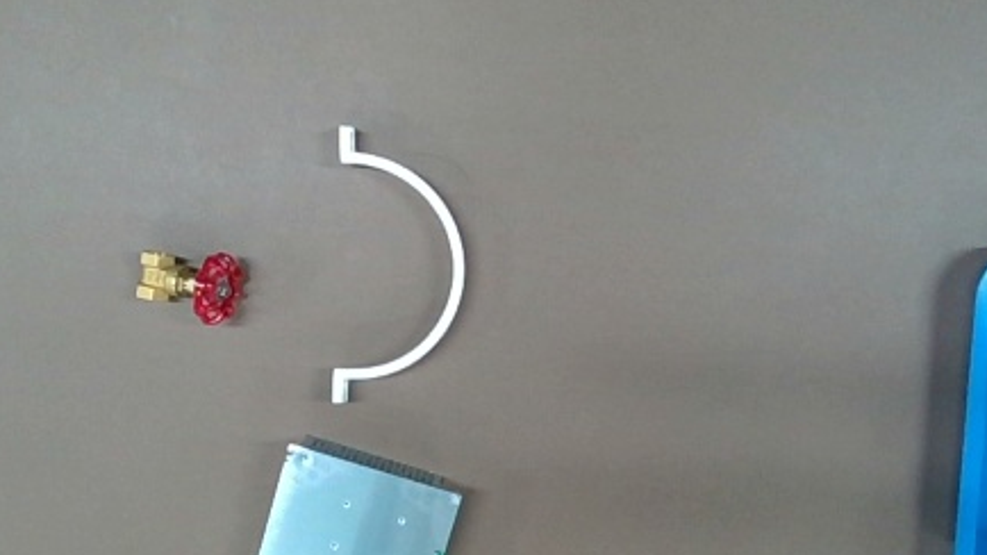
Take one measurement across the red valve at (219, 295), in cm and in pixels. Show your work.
Real span ≈ 5.0 cm
Edges: (219, 253), (219, 324)
Apparent span = 324 - 253 = 71 px
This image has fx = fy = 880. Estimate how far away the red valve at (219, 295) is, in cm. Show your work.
Depth = focal length · real span / apparent span = 880 · 5.0 / 71 = 62.0 cm
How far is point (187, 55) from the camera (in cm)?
63.2
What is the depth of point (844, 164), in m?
0.631
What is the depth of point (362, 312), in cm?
65.5
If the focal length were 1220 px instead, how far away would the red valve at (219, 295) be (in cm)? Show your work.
Depth = focal length · real span / apparent span = 1220 · 5.0 / 71 = 85.9 cm
